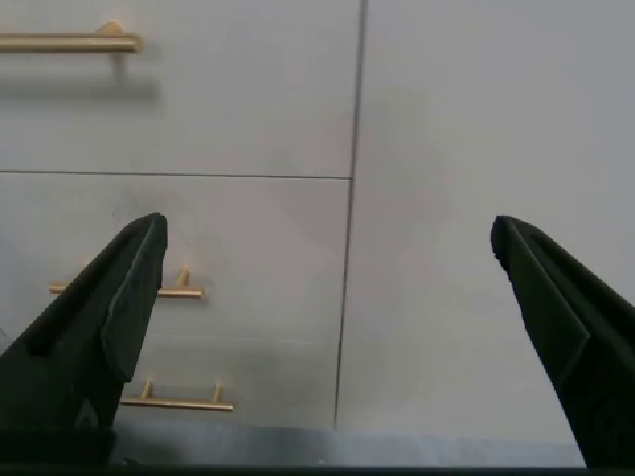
Operator: Tell me how far into the scene the surface at (230,385) sits, measured from the camera. Report lengths in mm.
Robot: 537 millimeters
Operator: Give the depth of the surface at (475,173) relative to the camera. Report lengths in mm.
Robot: 304 millimeters
Operator: i need the depth for the surface at (209,339)
Report lengths in mm.
Robot: 465 millimeters
Operator: Find the depth of the surface at (344,241). Report lengths in mm.
Robot: 353 millimeters
Operator: camera to the surface at (110,200) longer than camera to the surface at (217,52)? (Y/N)
Robot: Y
Operator: Compute the depth of the surface at (191,152) in camera coordinates. Report lengths in mm.
Robot: 298 millimeters
Operator: How far are the surface at (209,339) and the surface at (217,52) from each other, in mm?
Robot: 314 millimeters
